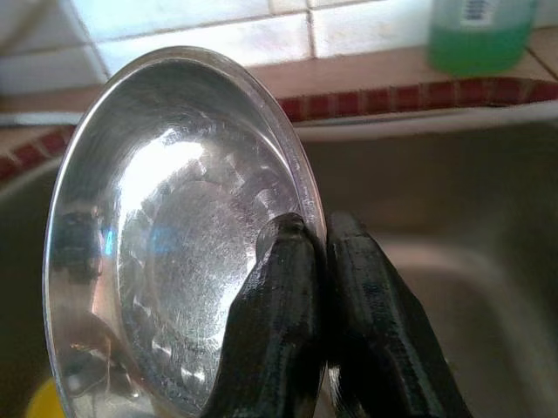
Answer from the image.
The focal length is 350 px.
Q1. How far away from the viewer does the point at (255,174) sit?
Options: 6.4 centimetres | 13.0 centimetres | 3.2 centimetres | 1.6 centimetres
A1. 13.0 centimetres

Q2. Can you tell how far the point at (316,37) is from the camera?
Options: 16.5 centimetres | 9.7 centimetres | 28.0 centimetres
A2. 28.0 centimetres

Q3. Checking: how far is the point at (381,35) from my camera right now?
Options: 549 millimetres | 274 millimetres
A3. 274 millimetres

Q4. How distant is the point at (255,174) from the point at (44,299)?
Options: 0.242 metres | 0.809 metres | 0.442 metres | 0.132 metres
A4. 0.132 metres

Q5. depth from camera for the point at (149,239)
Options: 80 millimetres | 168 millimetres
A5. 168 millimetres

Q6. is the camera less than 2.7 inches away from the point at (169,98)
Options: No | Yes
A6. No

